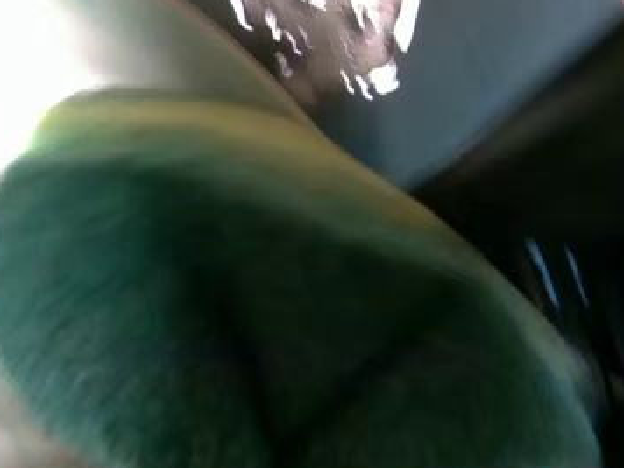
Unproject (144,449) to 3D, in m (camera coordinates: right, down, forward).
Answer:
(-0.021, 0.027, 0.070)

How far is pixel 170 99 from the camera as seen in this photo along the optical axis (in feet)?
0.308

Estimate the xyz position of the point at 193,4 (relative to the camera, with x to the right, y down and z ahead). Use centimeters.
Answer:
(-1.9, -3.7, 9.0)

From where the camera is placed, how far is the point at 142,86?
0.091 meters

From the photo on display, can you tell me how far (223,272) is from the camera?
0.257ft

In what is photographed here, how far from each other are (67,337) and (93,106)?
0.037 metres

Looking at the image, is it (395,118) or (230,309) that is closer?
(230,309)

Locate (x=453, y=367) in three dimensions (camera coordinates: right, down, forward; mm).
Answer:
(18, 17, 76)

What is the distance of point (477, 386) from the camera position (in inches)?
2.93

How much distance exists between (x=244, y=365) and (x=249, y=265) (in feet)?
0.045

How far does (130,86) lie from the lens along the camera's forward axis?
0.297 ft

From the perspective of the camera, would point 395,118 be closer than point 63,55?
No

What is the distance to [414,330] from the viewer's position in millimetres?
78

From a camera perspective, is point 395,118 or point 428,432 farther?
point 395,118

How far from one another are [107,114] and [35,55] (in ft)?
0.046

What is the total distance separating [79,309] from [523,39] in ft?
0.365

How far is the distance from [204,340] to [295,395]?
14 millimetres

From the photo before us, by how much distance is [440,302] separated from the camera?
0.079 metres

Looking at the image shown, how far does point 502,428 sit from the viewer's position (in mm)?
73

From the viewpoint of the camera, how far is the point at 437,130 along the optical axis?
0.124 meters

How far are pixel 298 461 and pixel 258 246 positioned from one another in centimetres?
2.9
